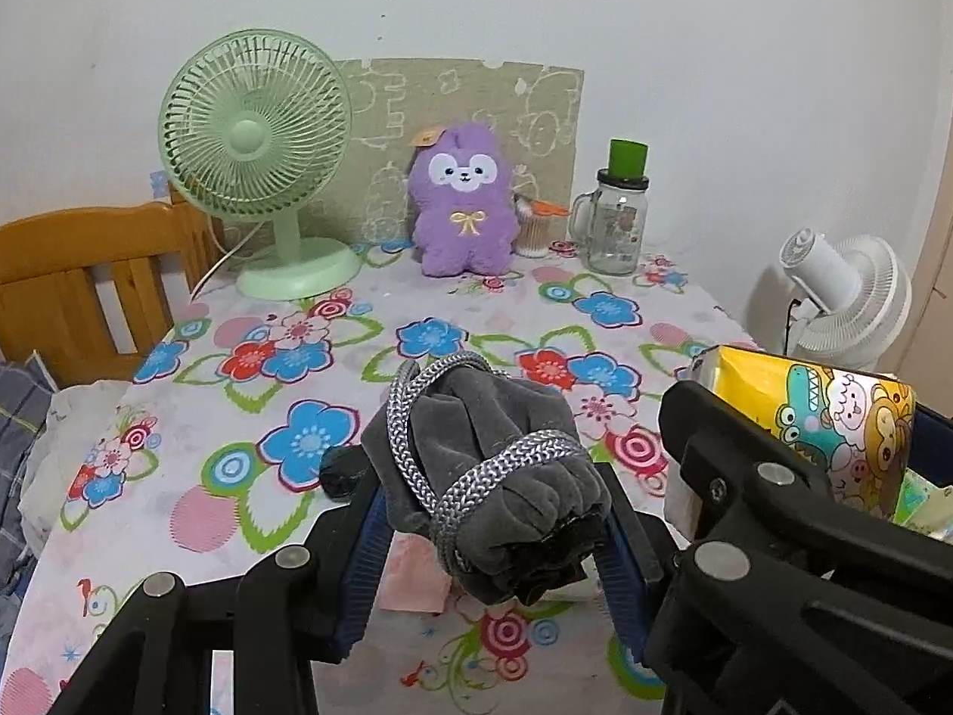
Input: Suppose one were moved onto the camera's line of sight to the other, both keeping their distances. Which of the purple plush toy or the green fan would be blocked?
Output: the purple plush toy
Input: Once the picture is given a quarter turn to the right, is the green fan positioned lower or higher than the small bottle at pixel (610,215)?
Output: higher
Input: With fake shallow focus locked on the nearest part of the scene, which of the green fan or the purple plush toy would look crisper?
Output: the green fan
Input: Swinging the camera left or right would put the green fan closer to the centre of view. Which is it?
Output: left
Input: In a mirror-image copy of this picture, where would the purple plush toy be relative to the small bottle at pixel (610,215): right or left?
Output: right
